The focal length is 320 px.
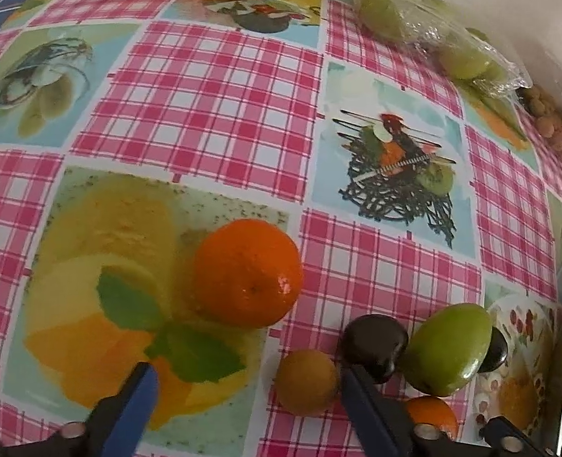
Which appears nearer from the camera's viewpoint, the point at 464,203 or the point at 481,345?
the point at 481,345

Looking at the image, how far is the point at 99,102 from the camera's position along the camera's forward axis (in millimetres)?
150

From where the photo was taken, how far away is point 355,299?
0.477 feet

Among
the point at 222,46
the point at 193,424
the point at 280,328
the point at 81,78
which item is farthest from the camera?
the point at 222,46

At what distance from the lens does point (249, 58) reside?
185mm

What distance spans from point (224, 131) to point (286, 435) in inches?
5.91

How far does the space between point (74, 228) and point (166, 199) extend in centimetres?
4.6

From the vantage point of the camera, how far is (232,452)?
0.11 metres

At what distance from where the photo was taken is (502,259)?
0.611 feet

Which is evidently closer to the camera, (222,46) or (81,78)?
(81,78)

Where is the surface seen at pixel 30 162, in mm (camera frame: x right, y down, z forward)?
(-130, -42, 128)

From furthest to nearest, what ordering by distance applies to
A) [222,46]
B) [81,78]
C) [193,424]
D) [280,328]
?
1. [222,46]
2. [81,78]
3. [280,328]
4. [193,424]

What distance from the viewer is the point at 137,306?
0.391 ft

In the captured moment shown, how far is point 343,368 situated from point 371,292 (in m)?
0.04

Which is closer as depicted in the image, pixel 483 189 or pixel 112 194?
pixel 112 194

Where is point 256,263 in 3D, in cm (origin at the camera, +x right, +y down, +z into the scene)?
(-0.8, 1.2, 10.4)

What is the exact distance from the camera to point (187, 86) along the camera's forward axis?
0.544 ft

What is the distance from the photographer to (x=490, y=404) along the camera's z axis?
0.481ft

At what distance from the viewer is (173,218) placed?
137mm

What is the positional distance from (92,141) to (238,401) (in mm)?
146

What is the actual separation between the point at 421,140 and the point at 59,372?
0.25 m

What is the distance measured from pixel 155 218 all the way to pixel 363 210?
103 millimetres

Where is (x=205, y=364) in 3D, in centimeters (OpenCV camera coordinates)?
(-3.1, 5.5, 11.8)
